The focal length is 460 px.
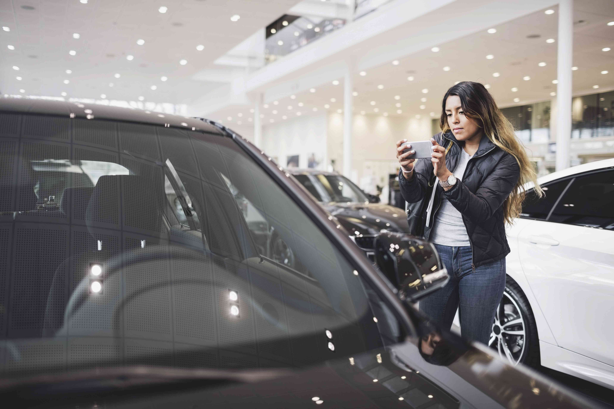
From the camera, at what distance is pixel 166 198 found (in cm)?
121

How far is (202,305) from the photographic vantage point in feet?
3.35

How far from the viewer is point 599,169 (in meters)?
2.67

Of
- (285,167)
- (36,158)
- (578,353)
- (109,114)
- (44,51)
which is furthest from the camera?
(285,167)

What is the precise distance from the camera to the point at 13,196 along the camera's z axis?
3.44ft

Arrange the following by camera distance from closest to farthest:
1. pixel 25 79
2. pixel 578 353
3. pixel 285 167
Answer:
pixel 578 353
pixel 25 79
pixel 285 167

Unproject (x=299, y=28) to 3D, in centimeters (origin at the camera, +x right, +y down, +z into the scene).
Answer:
(-23, -547, 1436)

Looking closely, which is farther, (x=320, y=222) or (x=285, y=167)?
(x=285, y=167)

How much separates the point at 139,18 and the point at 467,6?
7.79 meters

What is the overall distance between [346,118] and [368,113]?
27.6 feet

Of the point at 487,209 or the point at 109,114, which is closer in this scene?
the point at 109,114

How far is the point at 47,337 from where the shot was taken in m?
0.90

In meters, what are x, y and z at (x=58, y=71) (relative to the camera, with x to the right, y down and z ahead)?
(-9.44, -5.04, 17.56)

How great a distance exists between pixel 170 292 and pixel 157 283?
0.04 m

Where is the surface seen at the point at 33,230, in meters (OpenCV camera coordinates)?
(-0.60, 0.06, 1.01)

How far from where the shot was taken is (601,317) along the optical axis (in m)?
2.33

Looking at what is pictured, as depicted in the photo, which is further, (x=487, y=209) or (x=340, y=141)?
(x=340, y=141)

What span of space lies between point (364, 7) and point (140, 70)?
9495 millimetres

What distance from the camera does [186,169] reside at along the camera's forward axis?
4.35ft

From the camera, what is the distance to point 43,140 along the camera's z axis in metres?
1.14

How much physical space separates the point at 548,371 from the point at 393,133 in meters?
20.6

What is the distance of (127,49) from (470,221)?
1474 centimetres

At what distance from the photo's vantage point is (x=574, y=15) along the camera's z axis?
8.84 metres
